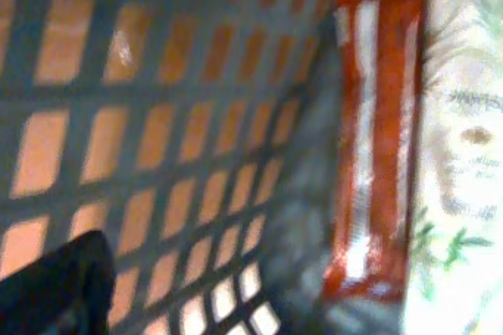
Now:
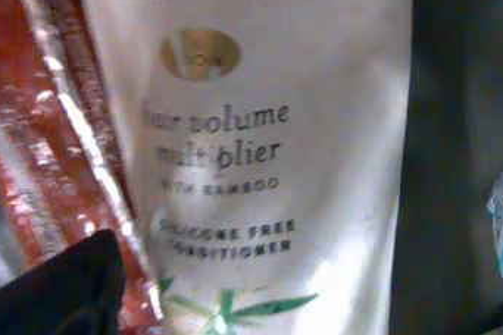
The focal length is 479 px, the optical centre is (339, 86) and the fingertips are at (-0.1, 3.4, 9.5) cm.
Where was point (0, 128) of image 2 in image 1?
[369, 155]
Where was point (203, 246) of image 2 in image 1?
[455, 210]
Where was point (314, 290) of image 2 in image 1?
[496, 239]
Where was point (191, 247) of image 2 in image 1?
[450, 209]
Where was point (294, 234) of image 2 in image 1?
[495, 212]
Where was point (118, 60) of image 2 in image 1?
[437, 134]
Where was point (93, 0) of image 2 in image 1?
[435, 113]
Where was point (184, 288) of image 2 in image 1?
[444, 228]
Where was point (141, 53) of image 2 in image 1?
[452, 133]
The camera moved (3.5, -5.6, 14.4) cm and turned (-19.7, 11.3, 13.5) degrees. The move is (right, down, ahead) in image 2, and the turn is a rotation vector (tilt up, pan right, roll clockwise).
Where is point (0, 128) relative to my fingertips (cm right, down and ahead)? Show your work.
Match in image 1: (369, 155)
Lens distortion: small
With the camera's turn undone = (369, 155) rotated by (19.7, -11.3, -13.5) degrees = (270, -8)
Shift in x = 270 − 0 = 270 px
Pixels from centre = 270 − 339 = -69 px
Depth = (focal length × move right − pixels from centre × move ahead) / shift = (479 × 3.5 − (-69) × 14.4) / 270 = (1676.5 − (-993.6)) / 270 = 2670.1 / 270 = 9.9 cm
Right of the camera = (x − centre x) × depth / focal length = (0 − 339) × 9.9 / 479 = -7.0 cm
Down from the camera = (y − centre y) × depth / focal length = (128 − 86) × 9.9 / 479 = 0.9 cm
Offset = (right, down, depth) − fingertips = (-7.0, 0.9, 9.9) − (-0.1, 3.4, 9.5) = (-6.9, -2.5, 0.4) cm
Is that point where the fingertips would close? no
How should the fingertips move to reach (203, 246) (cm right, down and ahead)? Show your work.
Match in image 1: (455, 210)
Lens distortion: small
With the camera's turn undone = (455, 210) rotated by (19.7, -11.3, -13.5) degrees = (362, 24)
Shift in y = 24 − 246 = -222 px
Pixels from centre = 24 − 86 = -62 px
Depth = (focal length × move down − pixels from centre × move ahead) / shift = (479 × (-5.6) − (-62) × 14.4) / (-222) = (-2682.4 − (-892.8)) / (-222) = -1789.6 / (-222) = 8.1 cm
Right of the camera = (x − centre x) × depth / focal length = (203 − 339) × 8.1 / 479 = -2.3 cm
Down from the camera = (y − centre y) × depth / focal length = (246 − 86) × 8.1 / 479 = 2.7 cm
Offset = (right, down, depth) − fingertips = (-2.3, 2.7, 8.1) − (-0.1, 3.4, 9.5) = (-2.2, -0.7, -1.4) cm
Is that point where the fingertips would close? maybe
